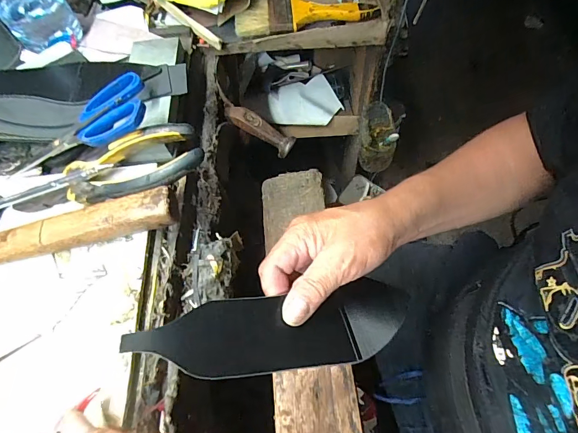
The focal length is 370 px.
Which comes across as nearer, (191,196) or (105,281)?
(105,281)

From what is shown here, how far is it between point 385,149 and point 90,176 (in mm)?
547

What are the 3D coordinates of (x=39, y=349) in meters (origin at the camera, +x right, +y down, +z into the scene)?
(-0.202, 0.108, 0.321)

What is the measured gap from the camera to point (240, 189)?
0.839 metres

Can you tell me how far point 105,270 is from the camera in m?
0.346

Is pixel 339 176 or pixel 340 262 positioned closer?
pixel 340 262

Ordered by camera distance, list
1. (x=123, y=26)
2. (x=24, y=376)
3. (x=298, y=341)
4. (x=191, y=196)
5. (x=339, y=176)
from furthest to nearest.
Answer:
(x=339, y=176) > (x=123, y=26) > (x=191, y=196) > (x=24, y=376) > (x=298, y=341)

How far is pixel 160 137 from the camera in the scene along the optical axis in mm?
367

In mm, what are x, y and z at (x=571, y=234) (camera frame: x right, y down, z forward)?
(204, 13, 255)

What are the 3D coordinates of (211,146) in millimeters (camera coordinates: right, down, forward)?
(-98, -91, 471)

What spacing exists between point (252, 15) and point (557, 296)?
49.2 cm

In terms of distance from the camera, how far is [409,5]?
1.692ft

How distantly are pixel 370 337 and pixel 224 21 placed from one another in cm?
46.9

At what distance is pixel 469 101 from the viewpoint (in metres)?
1.184

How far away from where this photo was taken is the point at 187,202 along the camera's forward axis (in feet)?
1.333

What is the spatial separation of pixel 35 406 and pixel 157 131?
244mm

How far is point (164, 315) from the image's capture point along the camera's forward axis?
342mm

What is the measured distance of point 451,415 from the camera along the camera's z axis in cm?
36.1

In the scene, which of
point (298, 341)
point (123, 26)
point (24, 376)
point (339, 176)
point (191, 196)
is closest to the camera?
point (298, 341)

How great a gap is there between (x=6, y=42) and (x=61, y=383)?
0.410m

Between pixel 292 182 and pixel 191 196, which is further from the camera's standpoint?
pixel 292 182

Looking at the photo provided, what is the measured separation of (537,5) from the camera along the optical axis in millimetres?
946

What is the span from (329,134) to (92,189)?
546mm
